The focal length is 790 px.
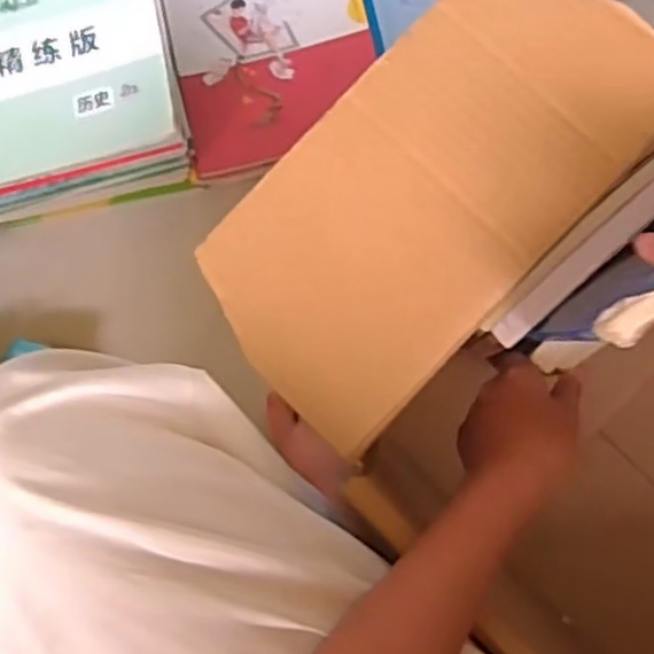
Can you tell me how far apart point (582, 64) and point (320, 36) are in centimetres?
35.7

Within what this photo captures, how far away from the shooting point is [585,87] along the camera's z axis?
428 millimetres

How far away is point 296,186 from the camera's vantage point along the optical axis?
0.43 metres

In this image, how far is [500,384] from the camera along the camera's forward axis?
49.6 centimetres

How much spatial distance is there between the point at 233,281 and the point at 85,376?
97 mm

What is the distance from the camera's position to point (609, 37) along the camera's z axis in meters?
0.43

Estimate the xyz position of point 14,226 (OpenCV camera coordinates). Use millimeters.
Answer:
(-312, -101, 776)

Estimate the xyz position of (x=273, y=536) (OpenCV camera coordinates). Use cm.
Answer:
(-2.7, 10.4, 40.3)

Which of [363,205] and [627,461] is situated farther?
[627,461]

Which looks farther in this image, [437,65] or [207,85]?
[207,85]

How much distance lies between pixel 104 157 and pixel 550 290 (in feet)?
1.26

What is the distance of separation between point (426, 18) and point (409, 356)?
18.7cm

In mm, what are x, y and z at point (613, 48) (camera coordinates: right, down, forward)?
(156, -152, 428)

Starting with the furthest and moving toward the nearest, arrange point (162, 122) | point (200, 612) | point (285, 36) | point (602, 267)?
1. point (285, 36)
2. point (162, 122)
3. point (602, 267)
4. point (200, 612)

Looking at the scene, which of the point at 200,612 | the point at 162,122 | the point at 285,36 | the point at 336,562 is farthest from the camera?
the point at 285,36

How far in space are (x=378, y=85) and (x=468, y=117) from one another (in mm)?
53

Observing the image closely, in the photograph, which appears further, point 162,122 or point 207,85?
point 207,85

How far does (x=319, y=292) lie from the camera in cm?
43.8

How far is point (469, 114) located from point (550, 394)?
0.604 feet

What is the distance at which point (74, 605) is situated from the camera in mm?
352

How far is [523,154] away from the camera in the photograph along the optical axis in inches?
16.97

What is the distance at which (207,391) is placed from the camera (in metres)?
0.42

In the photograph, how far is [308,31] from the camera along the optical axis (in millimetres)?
731
